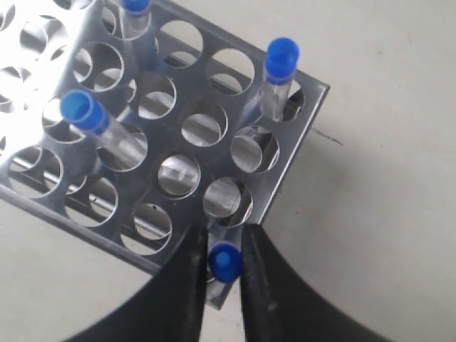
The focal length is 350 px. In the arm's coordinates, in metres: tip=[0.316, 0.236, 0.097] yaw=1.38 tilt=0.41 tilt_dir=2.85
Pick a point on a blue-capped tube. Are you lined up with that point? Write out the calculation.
Blue-capped tube: pixel (225, 262)
Spot straight below the gripper: (225, 249)
Gap right in the image ≈ -0.001 m
Gap up in the image ≈ -0.001 m
Image right, in the arm's axes = (cos(yaw), sin(yaw)) = (cos(1.38), sin(1.38)) = (0.190, 0.982)
Image up, in the arm's axes = (-sin(yaw), cos(yaw)) = (-0.982, 0.190)
Move = gap right * image right + gap up * image up = -0.001 * (0.190, 0.982) + (-0.001) * (-0.982, 0.190) = (0.001, -0.001) m
New position = tip + move = (0.316, 0.236) + (0.001, -0.001) = (0.317, 0.235) m
Distance to move = sqrt(0.001^2 + (-0.001)^2) = 0.001 m
Lined up (within 0.02 m)? 0.001 < 0.02, so yes
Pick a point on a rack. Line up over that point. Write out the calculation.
Rack: pixel (179, 60)
Spot straight below the gripper: (225, 249)
Gap right in the image ≈ -0.020 m
Gap up in the image ≈ 0.078 m
Image right, in the arm's axes = (cos(yaw), sin(yaw)) = (cos(1.38), sin(1.38)) = (0.190, 0.982)
Image up, in the arm's axes = (-sin(yaw), cos(yaw)) = (-0.982, 0.190)
Move = gap right * image right + gap up * image up = -0.020 * (0.190, 0.982) + 0.078 * (-0.982, 0.190) = (-0.080, -0.005) m
New position = tip + move = (0.316, 0.236) + (-0.080, -0.005) = (0.236, 0.231) m
Distance to move = sqrt((-0.080)^2 + (-0.005)^2) = 0.080 m
Already lined up (within 0.02 m)? 0.080 >= 0.02, so no
